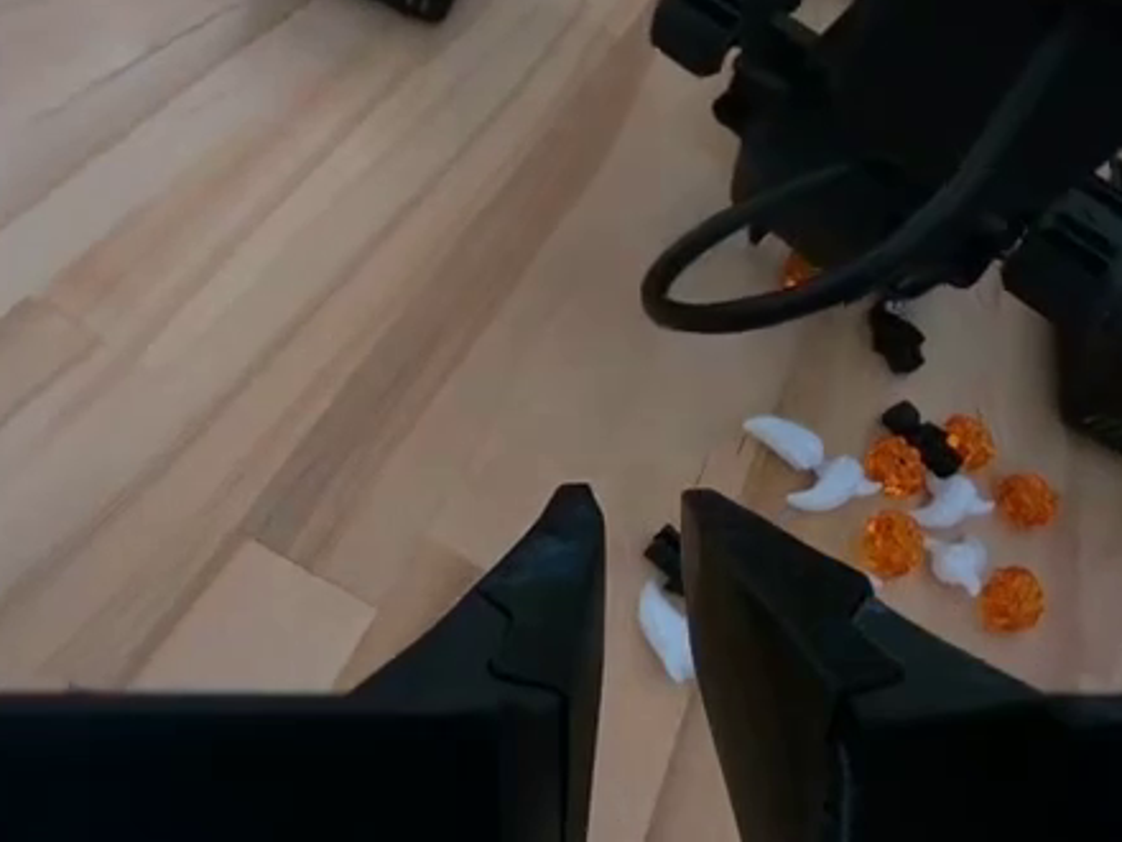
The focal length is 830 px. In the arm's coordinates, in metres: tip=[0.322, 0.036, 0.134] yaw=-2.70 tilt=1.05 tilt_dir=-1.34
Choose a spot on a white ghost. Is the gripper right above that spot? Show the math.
White ghost: pixel (954, 498)
Going straight down, the gripper lands at: (445, 778)
Offset right in the picture ≈ 0.182 m
Offset up in the picture ≈ 0.110 m
Picture right, in the arm's axes = (cos(yaw), sin(yaw)) = (cos(-2.70), sin(-2.70)) = (-0.904, -0.427)
Picture up, in the arm's axes = (-sin(yaw), cos(yaw)) = (0.427, -0.904)
Move = offset right × picture right + offset up × picture up = 0.182 × (-0.904, -0.427) + 0.110 × (0.427, -0.904) = (-0.118, -0.177) m
Target = tip + move = (0.322, 0.036) + (-0.118, -0.177) = (0.204, -0.141) m
Distance to move = √((-0.118)² + (-0.177)²) = 0.213 m
Lined up (within 0.02 m)? 0.213 ≥ 0.02, so no
